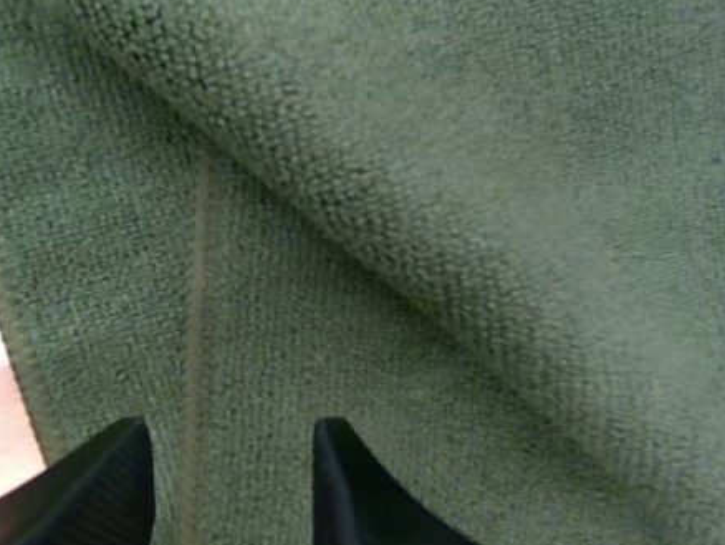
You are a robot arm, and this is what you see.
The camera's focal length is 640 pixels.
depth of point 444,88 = 144 millimetres
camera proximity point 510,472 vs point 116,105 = point 116,105
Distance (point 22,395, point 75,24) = 80 millimetres
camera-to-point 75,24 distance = 122 millimetres
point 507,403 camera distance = 157 millimetres
